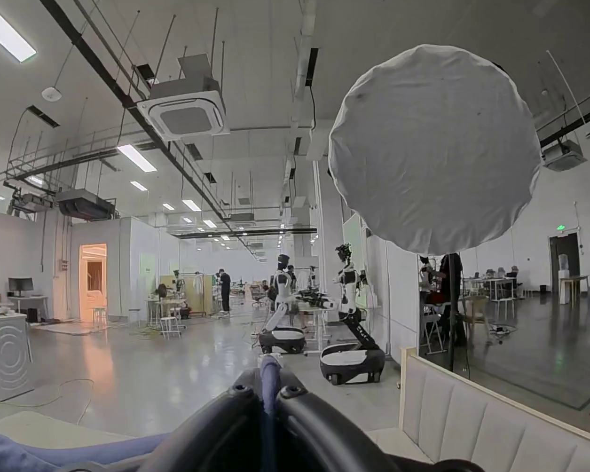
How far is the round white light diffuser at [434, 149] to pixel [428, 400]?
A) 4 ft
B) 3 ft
B
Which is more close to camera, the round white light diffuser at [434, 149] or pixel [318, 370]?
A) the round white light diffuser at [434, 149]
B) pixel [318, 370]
A
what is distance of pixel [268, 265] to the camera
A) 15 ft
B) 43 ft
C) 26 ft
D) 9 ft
C
